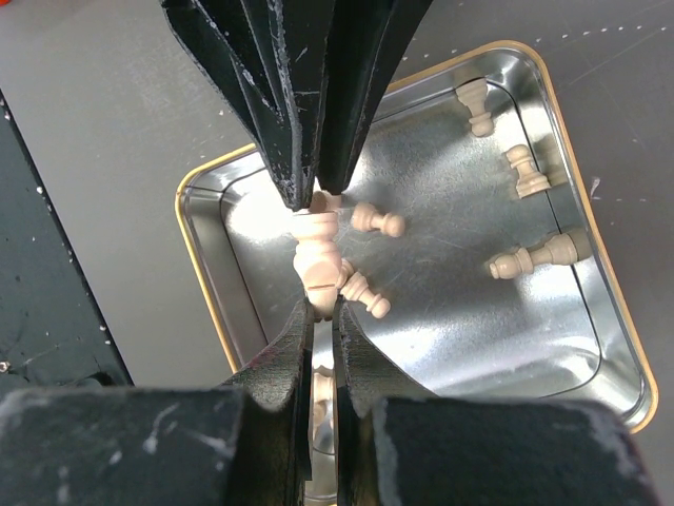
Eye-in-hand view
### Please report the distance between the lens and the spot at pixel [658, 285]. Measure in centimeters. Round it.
22

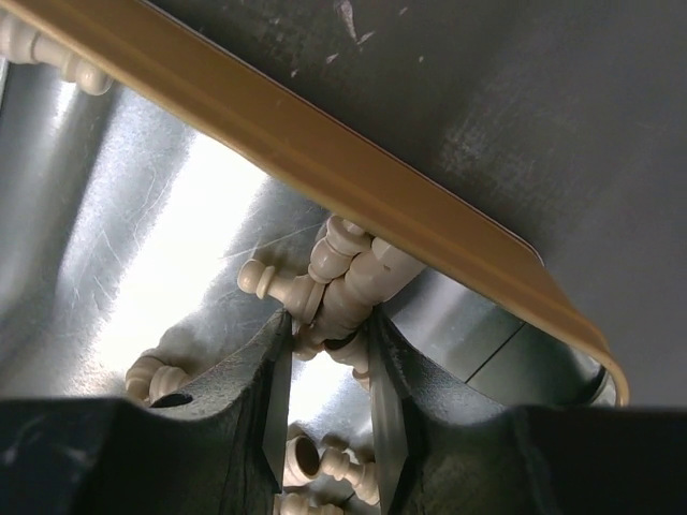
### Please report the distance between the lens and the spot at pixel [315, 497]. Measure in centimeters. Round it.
20

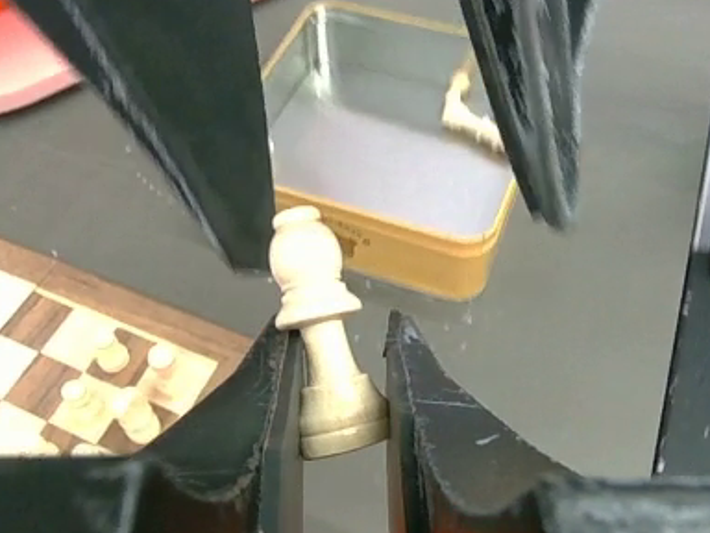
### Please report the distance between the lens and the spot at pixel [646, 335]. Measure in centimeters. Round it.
42

